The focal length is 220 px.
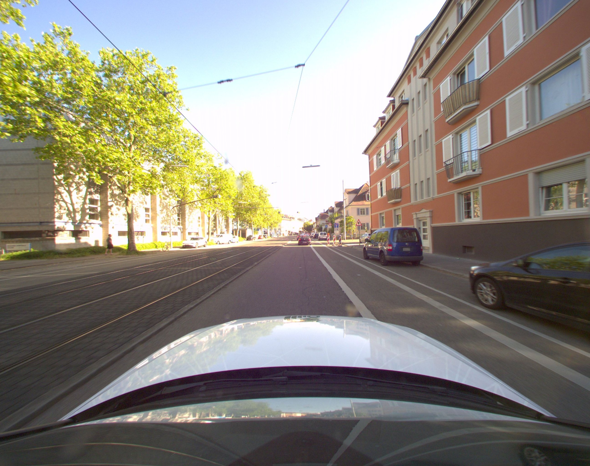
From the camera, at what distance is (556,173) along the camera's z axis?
7.21 meters

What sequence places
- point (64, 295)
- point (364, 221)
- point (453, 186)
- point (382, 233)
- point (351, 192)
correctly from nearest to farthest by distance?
1. point (64, 295)
2. point (382, 233)
3. point (453, 186)
4. point (364, 221)
5. point (351, 192)

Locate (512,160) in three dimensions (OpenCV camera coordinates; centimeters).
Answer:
(823, -272, 851)

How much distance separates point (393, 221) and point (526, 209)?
1161 cm

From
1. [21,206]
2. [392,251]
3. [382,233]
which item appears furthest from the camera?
[21,206]

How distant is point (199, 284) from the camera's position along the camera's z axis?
21.3 feet

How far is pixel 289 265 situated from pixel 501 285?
307 inches

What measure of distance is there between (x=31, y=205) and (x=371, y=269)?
27.1 m

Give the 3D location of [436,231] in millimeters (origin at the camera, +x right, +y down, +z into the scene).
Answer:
(8320, -37, 13386)

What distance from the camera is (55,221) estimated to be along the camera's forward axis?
60.1 ft

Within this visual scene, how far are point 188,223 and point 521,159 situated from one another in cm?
4239

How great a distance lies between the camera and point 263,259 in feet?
43.0

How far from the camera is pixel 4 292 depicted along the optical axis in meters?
6.17

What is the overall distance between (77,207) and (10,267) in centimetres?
900

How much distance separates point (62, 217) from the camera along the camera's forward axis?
1884 cm

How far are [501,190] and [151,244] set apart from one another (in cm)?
3301

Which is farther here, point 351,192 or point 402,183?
point 351,192

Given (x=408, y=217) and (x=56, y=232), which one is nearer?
(x=408, y=217)

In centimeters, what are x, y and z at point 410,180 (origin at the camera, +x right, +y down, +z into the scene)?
(828, -379, 1650)

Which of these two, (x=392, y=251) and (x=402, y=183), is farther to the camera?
(x=402, y=183)

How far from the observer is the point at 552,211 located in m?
7.36

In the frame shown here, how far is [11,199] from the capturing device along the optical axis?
1835 centimetres

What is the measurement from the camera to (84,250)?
19381 mm
